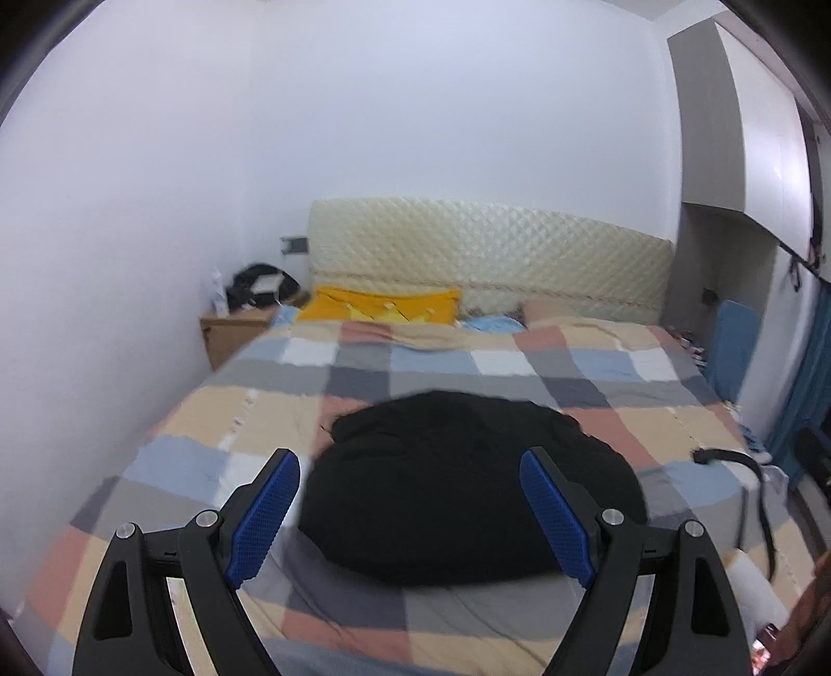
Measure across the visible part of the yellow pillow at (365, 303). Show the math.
Physical span ≈ 60.9 cm
Endpoints: (309, 302), (458, 307)
Span in the image = √((458 − 309)² + (307 − 302)²) = 149 px
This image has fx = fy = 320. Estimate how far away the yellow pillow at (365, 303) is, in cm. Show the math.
Distance from the camera = focal length × physical span / span in the image = 320 × 60.9 / 149 = 130.8 cm
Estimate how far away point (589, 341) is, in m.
1.02
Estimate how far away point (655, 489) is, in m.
0.49
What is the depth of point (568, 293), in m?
1.26
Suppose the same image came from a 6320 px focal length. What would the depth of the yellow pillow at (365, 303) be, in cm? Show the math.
Distance from the camera = focal length × physical span / span in the image = 6320 × 60.9 / 149 = 2583.1 cm
